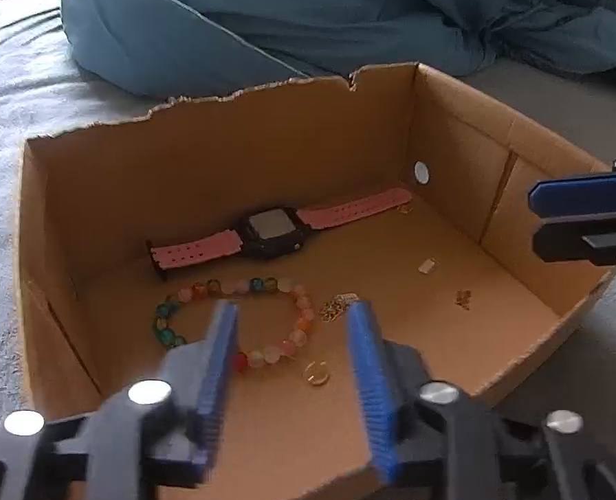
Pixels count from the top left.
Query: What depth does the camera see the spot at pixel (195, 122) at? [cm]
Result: 24.7
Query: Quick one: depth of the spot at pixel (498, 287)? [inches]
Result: 11.3
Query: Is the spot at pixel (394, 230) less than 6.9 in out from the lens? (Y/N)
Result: N.
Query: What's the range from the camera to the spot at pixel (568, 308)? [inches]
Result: 10.1
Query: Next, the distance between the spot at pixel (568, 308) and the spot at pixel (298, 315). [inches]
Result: 7.4
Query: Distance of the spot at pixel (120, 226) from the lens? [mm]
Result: 257
